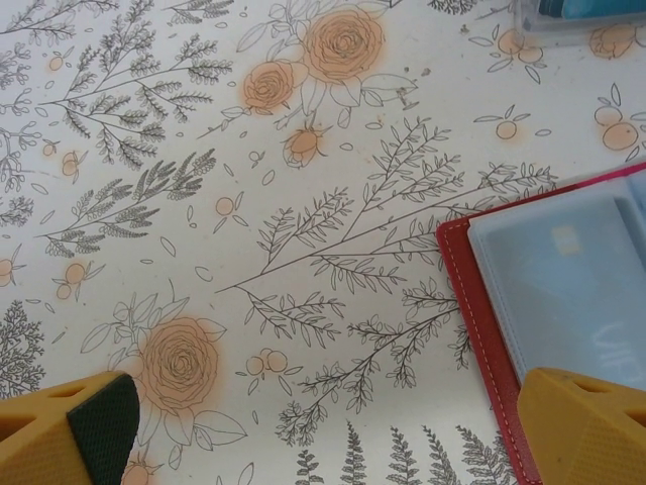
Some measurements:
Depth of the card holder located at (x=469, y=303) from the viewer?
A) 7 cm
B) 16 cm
B)
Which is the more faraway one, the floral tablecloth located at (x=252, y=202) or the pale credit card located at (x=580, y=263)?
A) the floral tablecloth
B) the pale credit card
A)
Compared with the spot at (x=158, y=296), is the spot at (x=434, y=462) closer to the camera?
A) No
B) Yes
B)
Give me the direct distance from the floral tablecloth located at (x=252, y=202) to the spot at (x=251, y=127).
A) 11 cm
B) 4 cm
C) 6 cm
B)
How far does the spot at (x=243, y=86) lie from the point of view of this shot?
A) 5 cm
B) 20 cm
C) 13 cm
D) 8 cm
B)
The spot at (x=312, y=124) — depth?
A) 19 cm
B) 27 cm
A)
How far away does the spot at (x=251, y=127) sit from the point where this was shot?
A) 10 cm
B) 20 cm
B)
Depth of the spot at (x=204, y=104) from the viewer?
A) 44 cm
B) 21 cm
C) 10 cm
B)
